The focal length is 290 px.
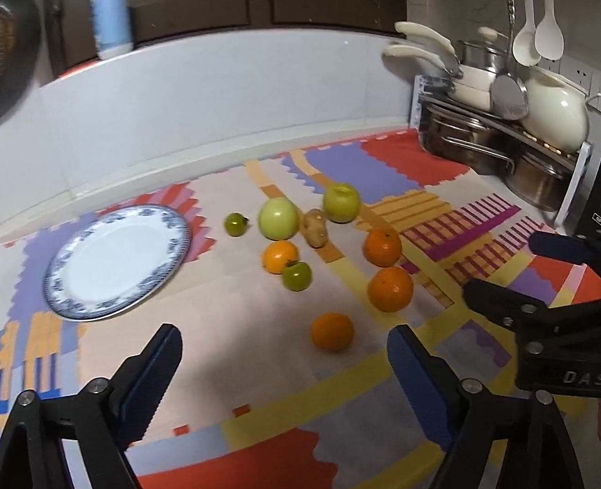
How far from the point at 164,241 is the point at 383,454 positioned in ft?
1.079

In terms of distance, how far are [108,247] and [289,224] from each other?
25.3cm

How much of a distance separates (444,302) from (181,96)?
0.454 meters

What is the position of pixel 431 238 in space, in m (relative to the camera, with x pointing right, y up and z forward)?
(0.169, 0.008, 0.343)

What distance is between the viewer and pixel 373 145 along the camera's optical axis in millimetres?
558

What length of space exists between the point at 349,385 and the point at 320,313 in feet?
0.251

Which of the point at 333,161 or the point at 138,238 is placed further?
the point at 333,161

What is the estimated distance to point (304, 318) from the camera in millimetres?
255

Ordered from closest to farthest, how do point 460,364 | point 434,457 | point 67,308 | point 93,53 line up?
1. point 434,457
2. point 460,364
3. point 67,308
4. point 93,53

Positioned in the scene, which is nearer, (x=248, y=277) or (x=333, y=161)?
(x=248, y=277)

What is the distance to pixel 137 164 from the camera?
0.403 meters

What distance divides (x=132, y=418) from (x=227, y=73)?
1.521 ft

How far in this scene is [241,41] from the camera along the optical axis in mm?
360

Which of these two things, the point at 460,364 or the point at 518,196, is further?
the point at 518,196

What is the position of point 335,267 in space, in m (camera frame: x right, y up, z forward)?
(0.038, -0.025, 0.307)

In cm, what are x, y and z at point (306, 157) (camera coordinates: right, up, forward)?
(1.2, 15.9, 50.8)

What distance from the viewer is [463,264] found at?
305mm

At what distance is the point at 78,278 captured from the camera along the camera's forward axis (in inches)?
11.06

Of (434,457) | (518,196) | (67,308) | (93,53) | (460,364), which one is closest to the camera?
(434,457)

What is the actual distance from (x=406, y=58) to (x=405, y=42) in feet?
0.134

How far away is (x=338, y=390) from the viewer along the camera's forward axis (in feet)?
0.657

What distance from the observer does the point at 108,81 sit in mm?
299

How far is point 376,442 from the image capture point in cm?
16.5
